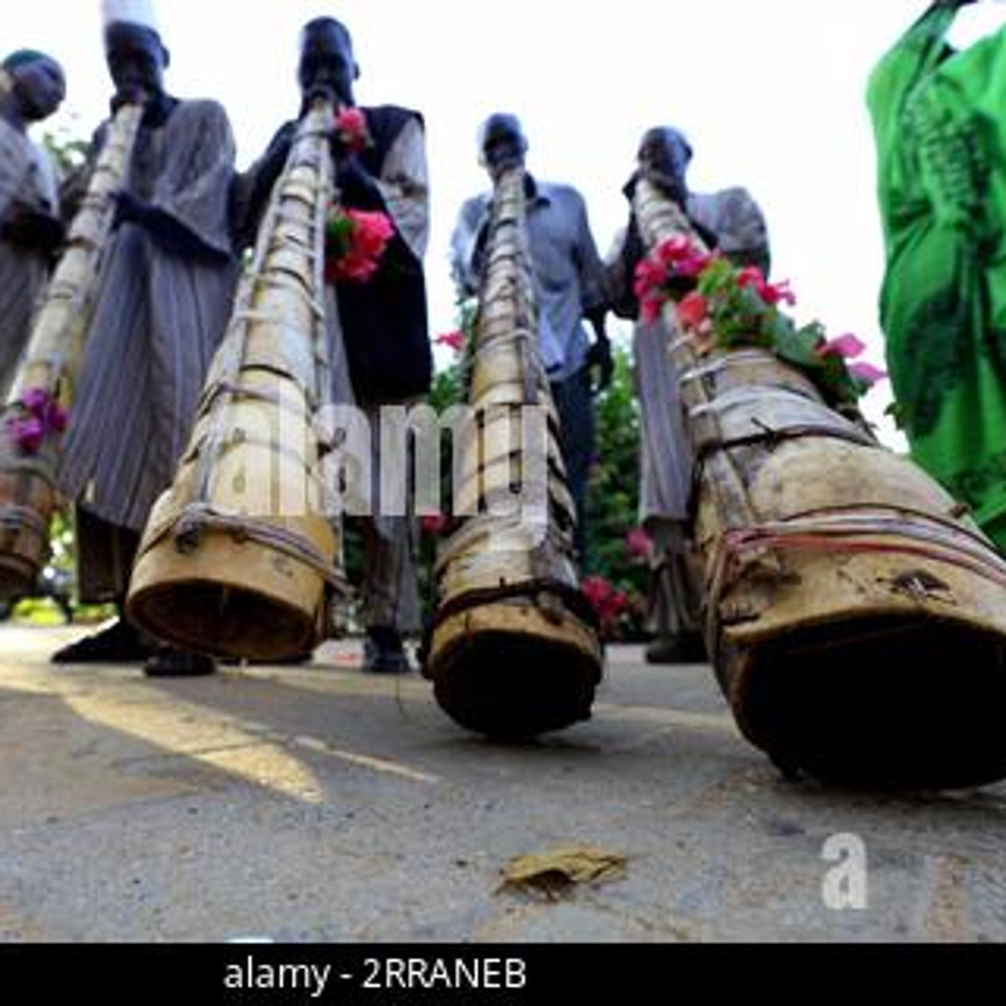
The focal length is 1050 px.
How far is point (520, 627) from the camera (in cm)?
110.8
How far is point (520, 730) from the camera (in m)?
1.26
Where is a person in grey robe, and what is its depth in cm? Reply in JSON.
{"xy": [149, 337], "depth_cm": 243.8}
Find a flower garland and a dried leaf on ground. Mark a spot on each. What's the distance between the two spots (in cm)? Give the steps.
Flower garland: pixel (749, 315), depth ≈ 142.9 cm
Dried leaf on ground: pixel (564, 872), depth ≈ 79.2 cm
Difference across the image ≈ 64.5 cm
Depth difference = 142.9 − 79.2 = 63.7 cm
Distance = √(difference across the image² + depth difference²) = √(64.5² + 63.7²) = 90.7 cm
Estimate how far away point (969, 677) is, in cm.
93.8
